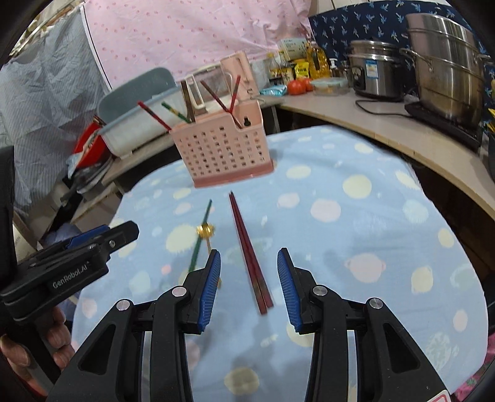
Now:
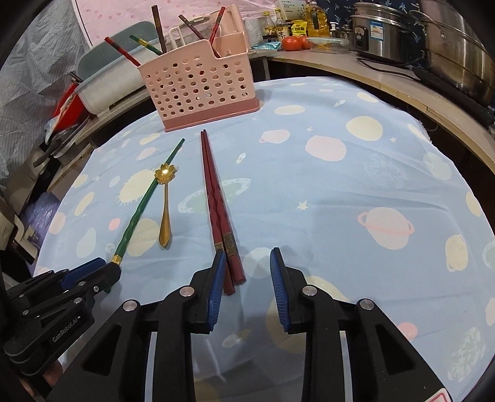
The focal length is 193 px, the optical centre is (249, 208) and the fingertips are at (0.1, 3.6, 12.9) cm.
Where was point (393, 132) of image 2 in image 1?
[379, 187]
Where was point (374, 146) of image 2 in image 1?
[363, 203]
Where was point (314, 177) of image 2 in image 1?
[316, 235]
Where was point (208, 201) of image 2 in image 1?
[244, 256]
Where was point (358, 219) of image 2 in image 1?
[344, 264]
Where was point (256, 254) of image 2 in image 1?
[279, 290]
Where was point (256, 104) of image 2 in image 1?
[271, 165]
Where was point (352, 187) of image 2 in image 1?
[343, 241]
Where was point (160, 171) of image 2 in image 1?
[202, 229]
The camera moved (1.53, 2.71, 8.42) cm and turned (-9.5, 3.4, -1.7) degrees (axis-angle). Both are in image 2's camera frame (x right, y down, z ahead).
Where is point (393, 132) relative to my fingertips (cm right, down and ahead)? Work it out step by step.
In image 1: (379, 187)
Lens distortion: too large to triangulate
Depth by eye ≈ 18.7 cm
Right of the camera ≈ 19.2 cm
Down from the camera ≈ -10.1 cm
From the fingertips = (right, down, depth) − fingertips = (19.2, -10.1, 18.7) − (0.1, 3.6, 12.9) = (19.1, -13.7, 5.8) cm
If I closed now, would that point be between the fingertips? no
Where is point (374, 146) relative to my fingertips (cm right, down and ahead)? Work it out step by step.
In image 1: (363, 203)
Lens distortion: too large to triangulate
Depth by eye ≈ 18.3 cm
Right of the camera ≈ 14.8 cm
Down from the camera ≈ -7.2 cm
From the fingertips = (right, down, depth) − fingertips = (14.8, -7.2, 18.3) − (0.1, 3.6, 12.9) = (14.7, -10.8, 5.4) cm
If I closed now, would that point be between the fingertips? no
